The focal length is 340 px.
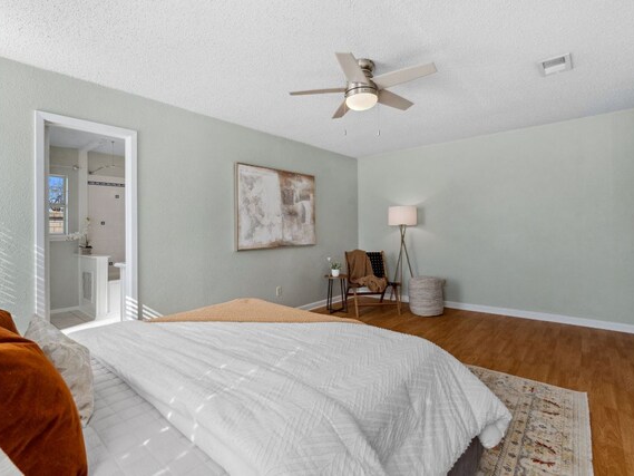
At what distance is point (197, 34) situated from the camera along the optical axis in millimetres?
2187

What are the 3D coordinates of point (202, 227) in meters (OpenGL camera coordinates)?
(-1.26, 0.11, -3.65)

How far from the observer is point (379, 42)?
2.32 m

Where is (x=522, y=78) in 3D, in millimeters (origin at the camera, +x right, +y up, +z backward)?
(1759, 1368, -2918)

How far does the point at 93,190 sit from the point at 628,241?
7166 millimetres

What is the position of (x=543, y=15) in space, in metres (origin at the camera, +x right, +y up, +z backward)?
(1.38, 1.36, -2.08)

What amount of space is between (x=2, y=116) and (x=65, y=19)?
3.28ft

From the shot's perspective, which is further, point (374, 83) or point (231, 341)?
point (374, 83)

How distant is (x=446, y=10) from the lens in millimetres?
2012

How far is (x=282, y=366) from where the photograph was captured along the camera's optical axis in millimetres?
1388

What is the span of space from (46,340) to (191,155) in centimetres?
269

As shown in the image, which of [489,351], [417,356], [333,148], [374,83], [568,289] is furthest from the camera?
[333,148]

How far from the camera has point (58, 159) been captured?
191 inches

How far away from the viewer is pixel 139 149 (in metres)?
3.17

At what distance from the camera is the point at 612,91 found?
3245 mm

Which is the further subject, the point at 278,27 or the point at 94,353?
the point at 278,27

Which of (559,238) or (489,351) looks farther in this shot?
(559,238)

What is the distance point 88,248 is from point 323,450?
5187 mm

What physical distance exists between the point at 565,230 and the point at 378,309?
8.38ft

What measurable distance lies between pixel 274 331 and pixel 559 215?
4.02m

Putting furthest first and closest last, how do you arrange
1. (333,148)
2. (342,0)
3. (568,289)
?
(333,148) > (568,289) > (342,0)

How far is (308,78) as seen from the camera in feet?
9.23

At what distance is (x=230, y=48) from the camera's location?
7.75 ft
